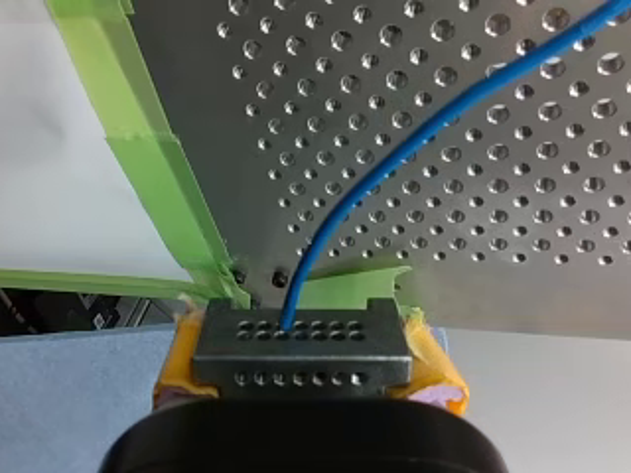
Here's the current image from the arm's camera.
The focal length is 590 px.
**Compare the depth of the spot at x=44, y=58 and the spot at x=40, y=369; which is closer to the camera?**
the spot at x=44, y=58

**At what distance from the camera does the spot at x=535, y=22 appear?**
0.227 m

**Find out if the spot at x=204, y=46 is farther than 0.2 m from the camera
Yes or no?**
yes

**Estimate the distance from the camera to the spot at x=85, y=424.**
0.496 m

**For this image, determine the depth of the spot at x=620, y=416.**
0.413 m

